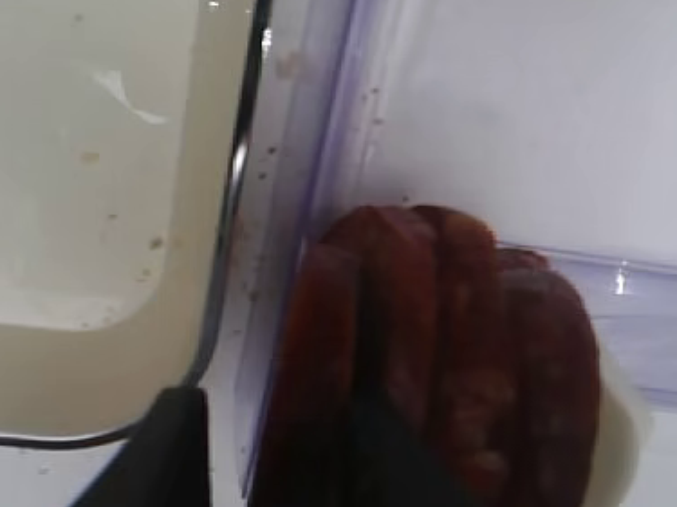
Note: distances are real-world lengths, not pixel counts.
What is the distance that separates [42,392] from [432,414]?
0.09 metres

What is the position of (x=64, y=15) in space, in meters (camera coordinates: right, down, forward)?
(-0.048, -0.042, 0.151)

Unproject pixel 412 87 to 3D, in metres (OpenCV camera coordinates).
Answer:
(0.014, -0.031, 0.166)

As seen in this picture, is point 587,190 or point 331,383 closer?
point 331,383

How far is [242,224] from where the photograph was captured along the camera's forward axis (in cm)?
17.8

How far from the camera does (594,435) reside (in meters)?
0.13

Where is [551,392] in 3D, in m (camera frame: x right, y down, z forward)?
(0.031, 0.020, 0.132)

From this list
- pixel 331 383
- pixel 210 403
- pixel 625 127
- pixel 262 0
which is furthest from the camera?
pixel 210 403

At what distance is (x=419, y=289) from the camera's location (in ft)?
0.43

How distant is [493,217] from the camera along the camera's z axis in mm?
182

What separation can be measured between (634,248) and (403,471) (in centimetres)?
11.1

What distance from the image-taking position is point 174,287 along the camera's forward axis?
0.589 feet

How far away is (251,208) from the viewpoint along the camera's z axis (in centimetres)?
17.6

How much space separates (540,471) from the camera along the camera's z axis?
0.432ft

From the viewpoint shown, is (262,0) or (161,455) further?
(262,0)

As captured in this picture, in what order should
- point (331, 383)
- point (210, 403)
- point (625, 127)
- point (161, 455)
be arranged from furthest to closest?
point (210, 403), point (625, 127), point (331, 383), point (161, 455)

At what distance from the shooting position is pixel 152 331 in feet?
0.59

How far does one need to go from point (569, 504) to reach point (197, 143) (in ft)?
0.29

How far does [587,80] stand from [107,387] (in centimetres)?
11.0

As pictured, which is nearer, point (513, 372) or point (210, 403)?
point (513, 372)

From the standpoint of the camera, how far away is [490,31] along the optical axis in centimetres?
16.2

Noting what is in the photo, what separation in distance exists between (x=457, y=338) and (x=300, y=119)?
0.192ft

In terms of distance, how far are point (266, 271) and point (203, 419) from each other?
6.9 centimetres
